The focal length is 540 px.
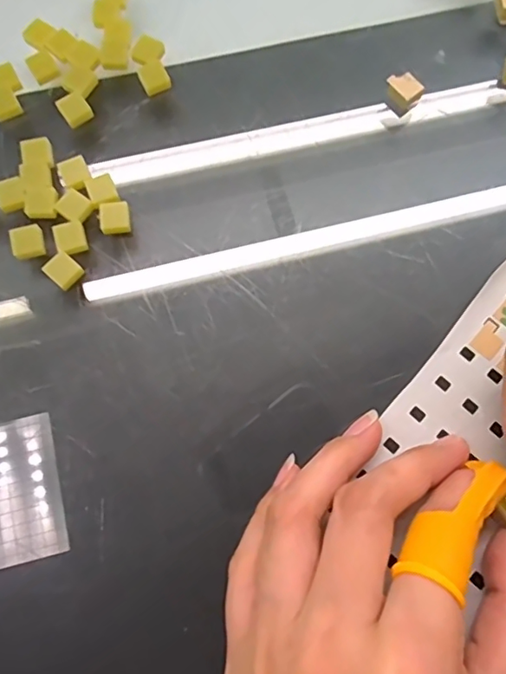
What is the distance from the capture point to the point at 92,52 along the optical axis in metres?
0.215

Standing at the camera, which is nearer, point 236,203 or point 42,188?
point 42,188

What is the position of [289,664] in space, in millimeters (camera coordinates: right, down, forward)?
(9, 84, 137)

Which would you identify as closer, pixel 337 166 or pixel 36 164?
pixel 36 164

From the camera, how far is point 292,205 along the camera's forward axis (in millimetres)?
1022

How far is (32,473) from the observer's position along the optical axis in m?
2.328

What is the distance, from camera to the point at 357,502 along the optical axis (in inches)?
5.90

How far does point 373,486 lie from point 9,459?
2466 millimetres

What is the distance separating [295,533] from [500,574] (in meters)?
0.064

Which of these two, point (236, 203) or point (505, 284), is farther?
point (236, 203)

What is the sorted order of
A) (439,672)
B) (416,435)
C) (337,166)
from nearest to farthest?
(439,672)
(416,435)
(337,166)

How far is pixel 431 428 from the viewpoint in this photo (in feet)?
0.611

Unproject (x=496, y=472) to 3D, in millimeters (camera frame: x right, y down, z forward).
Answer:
(76, 43, 168)

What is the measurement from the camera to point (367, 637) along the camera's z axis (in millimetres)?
133

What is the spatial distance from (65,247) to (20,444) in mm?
2400

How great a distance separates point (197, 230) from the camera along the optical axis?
3.394ft

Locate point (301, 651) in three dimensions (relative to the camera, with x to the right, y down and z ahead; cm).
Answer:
(1.2, 8.0, 13.7)

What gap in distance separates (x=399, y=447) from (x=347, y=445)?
0.085 feet

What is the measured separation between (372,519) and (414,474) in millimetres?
23

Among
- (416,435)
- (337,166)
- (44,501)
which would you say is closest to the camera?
(416,435)

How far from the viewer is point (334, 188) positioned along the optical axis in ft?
3.266

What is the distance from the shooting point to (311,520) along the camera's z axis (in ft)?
0.511
